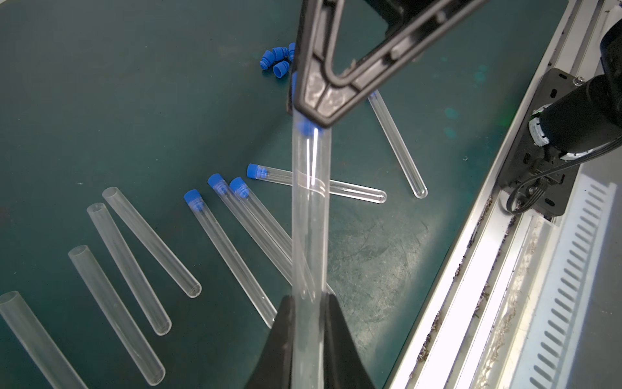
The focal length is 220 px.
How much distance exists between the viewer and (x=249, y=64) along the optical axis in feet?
0.975

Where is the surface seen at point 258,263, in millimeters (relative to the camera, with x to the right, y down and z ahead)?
(-51, 70, 222)

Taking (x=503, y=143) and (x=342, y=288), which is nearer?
(x=342, y=288)

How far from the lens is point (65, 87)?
11.06 inches

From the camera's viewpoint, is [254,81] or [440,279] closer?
[440,279]

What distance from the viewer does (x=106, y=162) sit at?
252 millimetres

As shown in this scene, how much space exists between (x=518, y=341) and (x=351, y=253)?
17.0cm

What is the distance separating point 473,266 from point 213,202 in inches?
11.18

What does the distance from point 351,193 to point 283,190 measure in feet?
0.250

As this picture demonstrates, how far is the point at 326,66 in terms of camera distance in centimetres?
7.3

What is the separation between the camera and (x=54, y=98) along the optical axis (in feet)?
0.904

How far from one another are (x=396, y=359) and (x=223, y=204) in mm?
223

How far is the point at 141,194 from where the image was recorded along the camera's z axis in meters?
0.241

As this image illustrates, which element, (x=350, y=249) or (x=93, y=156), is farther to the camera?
(x=93, y=156)

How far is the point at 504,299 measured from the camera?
21.5 centimetres

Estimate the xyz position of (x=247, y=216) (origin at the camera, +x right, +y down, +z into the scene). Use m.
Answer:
(-0.066, 0.027, 0.235)

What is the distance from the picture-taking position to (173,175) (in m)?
0.248
